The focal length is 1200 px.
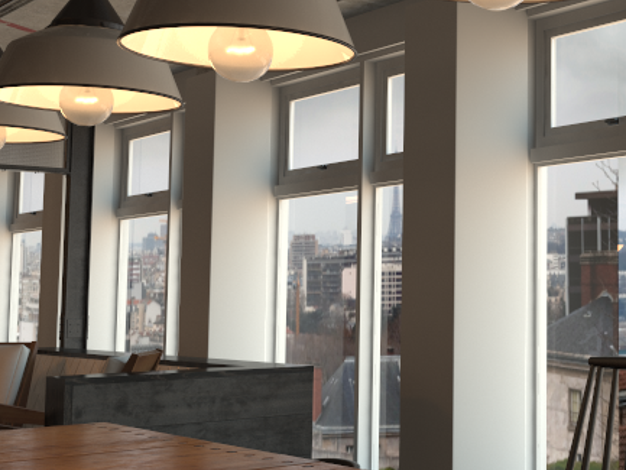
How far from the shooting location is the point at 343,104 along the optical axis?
26.3ft

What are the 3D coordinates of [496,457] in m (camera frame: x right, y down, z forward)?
(0.90, 1.10, 5.98)

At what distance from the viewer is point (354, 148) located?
25.8 ft

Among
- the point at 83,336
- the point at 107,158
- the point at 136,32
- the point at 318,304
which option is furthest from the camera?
the point at 107,158

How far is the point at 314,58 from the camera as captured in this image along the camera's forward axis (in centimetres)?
214

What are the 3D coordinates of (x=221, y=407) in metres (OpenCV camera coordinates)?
(-0.38, 0.80, 5.97)

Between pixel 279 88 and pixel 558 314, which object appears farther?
pixel 279 88

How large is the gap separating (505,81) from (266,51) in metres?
4.26

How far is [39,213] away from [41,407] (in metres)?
4.39

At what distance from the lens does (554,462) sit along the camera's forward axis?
6013 mm

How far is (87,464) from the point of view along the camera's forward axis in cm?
300

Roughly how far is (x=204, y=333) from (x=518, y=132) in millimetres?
3057

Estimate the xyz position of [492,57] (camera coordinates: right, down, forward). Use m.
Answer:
(0.88, -0.90, 6.05)

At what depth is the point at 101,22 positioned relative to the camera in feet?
8.33

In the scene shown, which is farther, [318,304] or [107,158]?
[107,158]

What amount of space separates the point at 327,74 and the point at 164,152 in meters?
2.69

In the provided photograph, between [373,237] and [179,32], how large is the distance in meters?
5.47

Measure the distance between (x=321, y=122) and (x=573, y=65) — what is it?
2545 millimetres

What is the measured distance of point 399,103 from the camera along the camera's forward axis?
7.43m

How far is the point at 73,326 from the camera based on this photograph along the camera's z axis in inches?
395

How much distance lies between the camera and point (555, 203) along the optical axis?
607 centimetres

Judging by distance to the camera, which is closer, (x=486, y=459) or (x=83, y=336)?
(x=486, y=459)

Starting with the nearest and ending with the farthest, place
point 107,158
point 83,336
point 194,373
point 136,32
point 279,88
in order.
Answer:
point 136,32, point 194,373, point 279,88, point 83,336, point 107,158
